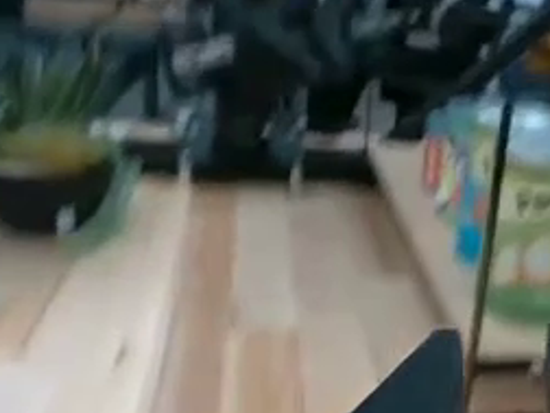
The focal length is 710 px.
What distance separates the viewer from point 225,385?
1.342ft

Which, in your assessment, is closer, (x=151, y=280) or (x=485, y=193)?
(x=485, y=193)

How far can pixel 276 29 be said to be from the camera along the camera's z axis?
0.516 meters

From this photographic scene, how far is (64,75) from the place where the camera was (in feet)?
2.067

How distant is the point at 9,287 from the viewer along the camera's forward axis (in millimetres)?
518

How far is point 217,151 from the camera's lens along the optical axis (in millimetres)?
749

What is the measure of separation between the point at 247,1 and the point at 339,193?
246mm

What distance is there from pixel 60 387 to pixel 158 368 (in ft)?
0.167

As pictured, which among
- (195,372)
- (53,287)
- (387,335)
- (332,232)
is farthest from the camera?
(332,232)

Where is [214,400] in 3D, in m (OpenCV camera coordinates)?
(-0.031, 0.106, 0.396)

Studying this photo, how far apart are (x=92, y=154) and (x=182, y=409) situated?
10.29 inches

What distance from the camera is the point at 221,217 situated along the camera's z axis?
0.645m

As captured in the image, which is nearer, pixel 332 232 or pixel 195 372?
pixel 195 372

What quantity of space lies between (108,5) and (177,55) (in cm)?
209.8

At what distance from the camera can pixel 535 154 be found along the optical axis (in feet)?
1.183

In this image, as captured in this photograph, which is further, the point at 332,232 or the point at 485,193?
the point at 332,232

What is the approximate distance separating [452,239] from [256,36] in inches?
7.88

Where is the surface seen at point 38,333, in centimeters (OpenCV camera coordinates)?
(-13.7, 7.6, 46.1)

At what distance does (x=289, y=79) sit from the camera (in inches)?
19.77

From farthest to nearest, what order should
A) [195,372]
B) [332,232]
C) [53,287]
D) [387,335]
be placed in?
[332,232] → [53,287] → [387,335] → [195,372]

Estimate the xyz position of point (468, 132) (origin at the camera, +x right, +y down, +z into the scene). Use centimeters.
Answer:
(12.6, -4.9, 45.3)

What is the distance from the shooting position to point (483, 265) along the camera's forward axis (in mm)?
333

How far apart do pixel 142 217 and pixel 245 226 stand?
0.085 meters
